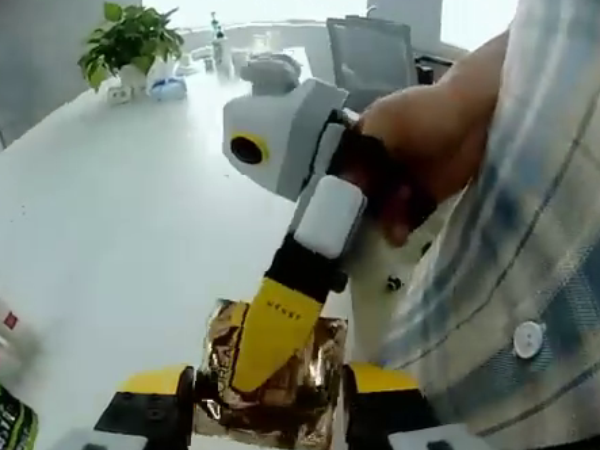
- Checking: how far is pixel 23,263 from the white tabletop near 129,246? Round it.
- 7 in
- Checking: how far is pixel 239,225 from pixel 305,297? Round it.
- 10 in
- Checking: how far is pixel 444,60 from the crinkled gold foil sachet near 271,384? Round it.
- 88 in
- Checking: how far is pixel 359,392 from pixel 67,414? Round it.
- 10 in
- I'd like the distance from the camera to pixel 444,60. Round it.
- It's 64 in away.
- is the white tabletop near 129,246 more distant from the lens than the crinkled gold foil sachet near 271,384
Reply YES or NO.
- YES
